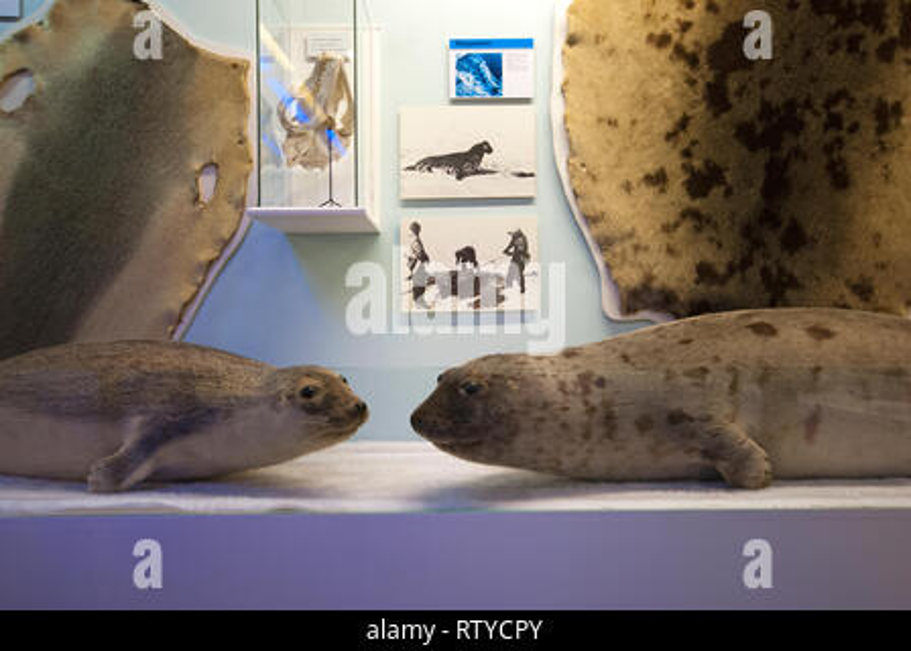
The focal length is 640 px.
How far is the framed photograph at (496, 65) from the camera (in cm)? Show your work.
Edges: (449, 68), (534, 68)
Actual size ≈ 22.2 cm
Apparent size = 534 - 449 = 85 px
Distance = focal length × actual size / apparent size = 640 × 22.2 / 85 = 167.2 cm
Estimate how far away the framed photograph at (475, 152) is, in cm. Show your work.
Edges: (397, 152), (536, 152)
Actual size ≈ 36.3 cm
Apparent size = 536 - 397 = 139 px
Distance = focal length × actual size / apparent size = 640 × 36.3 / 139 = 167.1 cm
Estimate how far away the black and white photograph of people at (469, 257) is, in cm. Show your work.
Edges: (401, 264), (538, 264)
Actual size ≈ 35.3 cm
Apparent size = 538 - 401 = 137 px
Distance = focal length × actual size / apparent size = 640 × 35.3 / 137 = 164.9 cm
